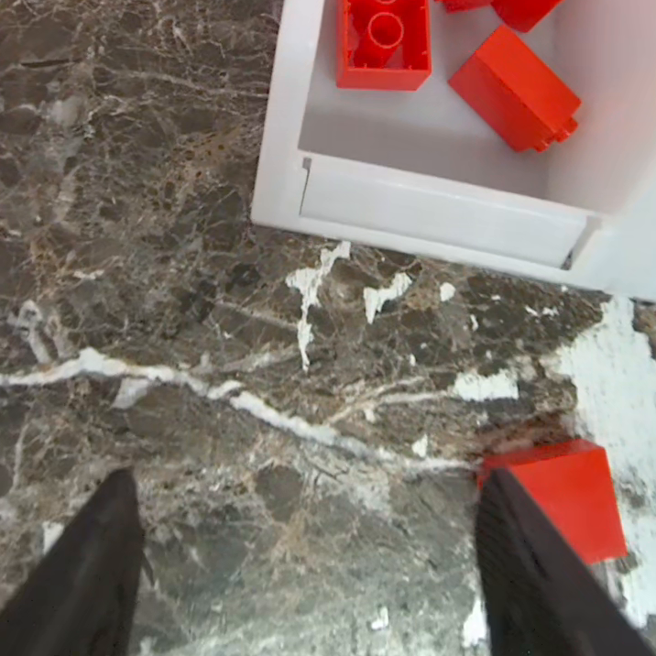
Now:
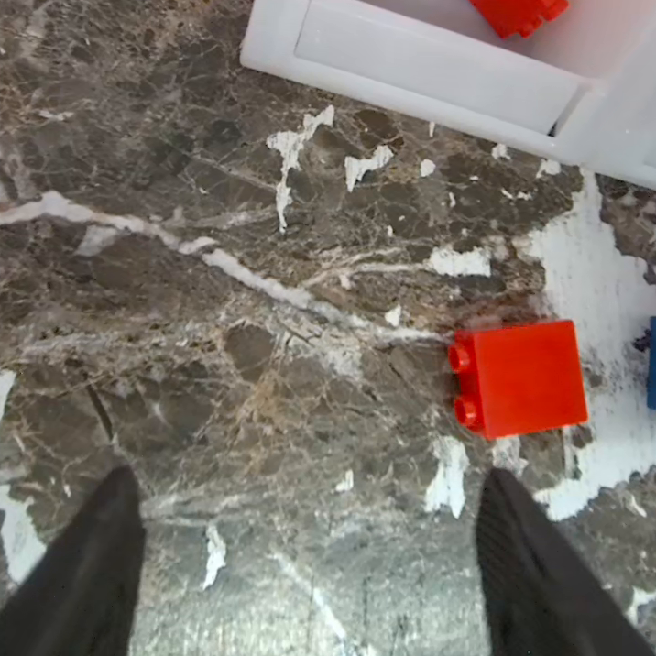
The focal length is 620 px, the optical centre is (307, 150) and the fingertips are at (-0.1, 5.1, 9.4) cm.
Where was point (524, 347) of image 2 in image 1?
[554, 473]
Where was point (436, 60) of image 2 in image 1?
[440, 207]
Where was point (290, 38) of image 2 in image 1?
[294, 202]
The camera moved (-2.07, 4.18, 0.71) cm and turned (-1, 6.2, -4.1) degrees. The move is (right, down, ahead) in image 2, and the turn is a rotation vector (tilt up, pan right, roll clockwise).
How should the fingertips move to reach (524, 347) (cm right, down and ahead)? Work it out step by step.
In image 1: (554, 473)
Lens distortion: small
Corrected for the turn = (554, 473) rotated by (1, -6.2, 4.1) degrees = (455, 462)
Parallax in y = 462 - 347 = 115 px
Pixels from centre = 462 - 150 = 312 px
Depth = (focal length · move down - pixels from centre · move ahead) / parallax = (620 · 4.18 - 312 · 0.71) / 115 = (2591.6 - 221.52) / 115 = 2370.08 / 115 = 20.6 cm
Right of the camera ≈ 7.2 cm
Down from the camera ≈ 6.1 cm
Offset = (right, down, depth) - fingertips = (7.2, 6.1, 20.6) - (-0.1, 5.1, 9.4) = (7.3, 1.0, 11.2) cm
Is that point where the fingertips would close? no
